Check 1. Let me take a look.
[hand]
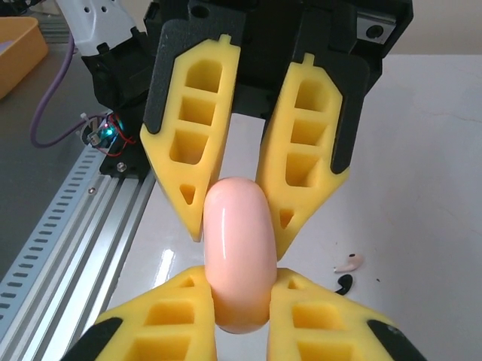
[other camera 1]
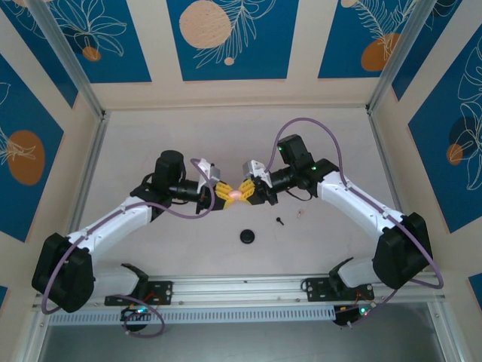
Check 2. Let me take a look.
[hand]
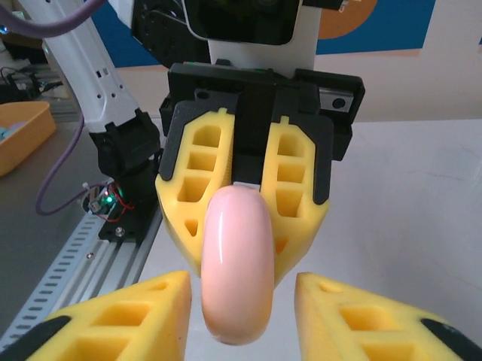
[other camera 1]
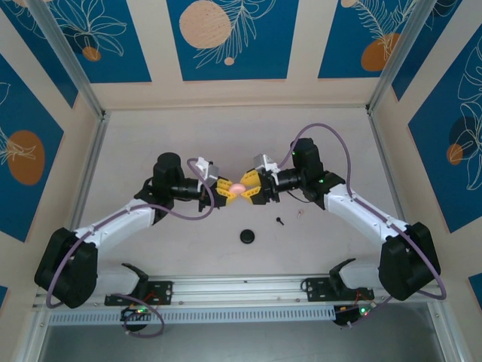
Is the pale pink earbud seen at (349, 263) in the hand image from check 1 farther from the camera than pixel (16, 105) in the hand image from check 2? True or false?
false
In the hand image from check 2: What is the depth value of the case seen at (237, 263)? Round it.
8 centimeters
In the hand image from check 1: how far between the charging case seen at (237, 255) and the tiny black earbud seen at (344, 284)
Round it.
26 centimeters
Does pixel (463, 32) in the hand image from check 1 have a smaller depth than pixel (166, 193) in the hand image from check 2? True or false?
false
